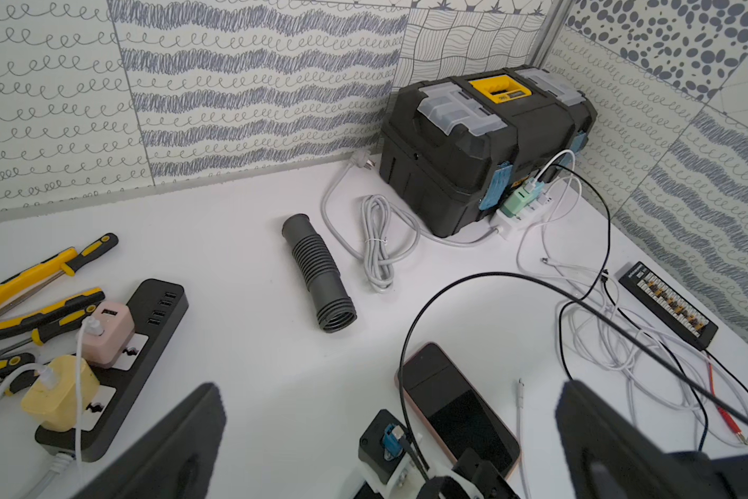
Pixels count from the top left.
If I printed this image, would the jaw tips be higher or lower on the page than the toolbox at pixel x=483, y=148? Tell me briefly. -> In the image, the jaw tips appear lower than the toolbox at pixel x=483, y=148.
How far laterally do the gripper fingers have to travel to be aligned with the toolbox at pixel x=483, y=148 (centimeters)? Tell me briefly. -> Looks like 13.1 cm to the right.
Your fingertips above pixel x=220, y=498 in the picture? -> Yes.
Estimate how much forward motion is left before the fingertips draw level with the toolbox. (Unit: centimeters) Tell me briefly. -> Around 42.1 cm to go.
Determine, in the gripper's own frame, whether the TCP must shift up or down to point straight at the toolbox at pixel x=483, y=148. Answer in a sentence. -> It's down in the gripper's frame.
